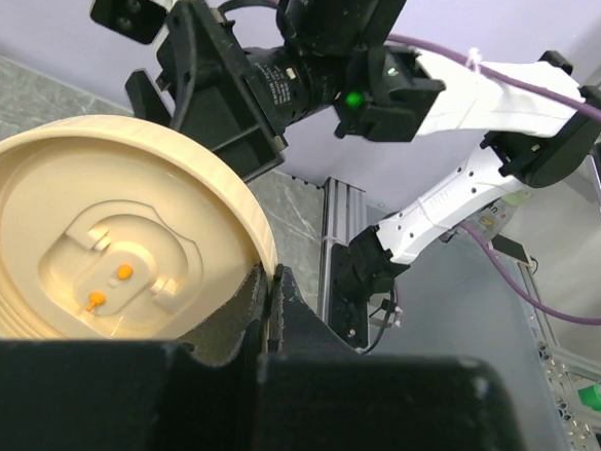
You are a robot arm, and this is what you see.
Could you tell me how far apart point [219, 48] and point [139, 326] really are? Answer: Roughly 5.7 inches in a straight line.
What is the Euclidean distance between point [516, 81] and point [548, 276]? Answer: Close to 40.1 inches.
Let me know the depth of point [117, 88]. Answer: 30.8 inches, roughly.
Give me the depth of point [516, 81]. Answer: Roughly 14.6 inches from the viewpoint.
